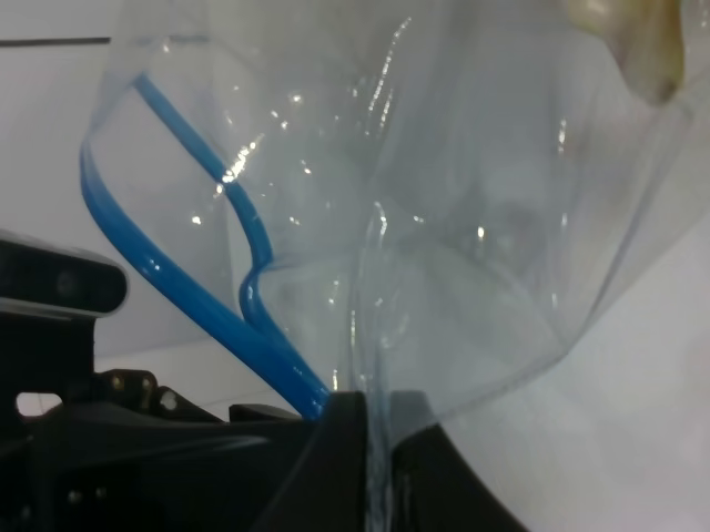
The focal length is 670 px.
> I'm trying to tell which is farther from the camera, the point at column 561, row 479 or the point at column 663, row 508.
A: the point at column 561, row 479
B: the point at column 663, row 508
A
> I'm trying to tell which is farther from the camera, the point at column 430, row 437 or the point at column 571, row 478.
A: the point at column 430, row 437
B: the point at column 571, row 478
B
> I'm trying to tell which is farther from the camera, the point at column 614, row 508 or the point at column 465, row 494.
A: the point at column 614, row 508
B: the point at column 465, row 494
A
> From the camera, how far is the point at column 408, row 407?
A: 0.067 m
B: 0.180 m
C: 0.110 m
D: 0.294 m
C
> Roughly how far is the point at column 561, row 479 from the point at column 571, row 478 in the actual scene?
0.006 m
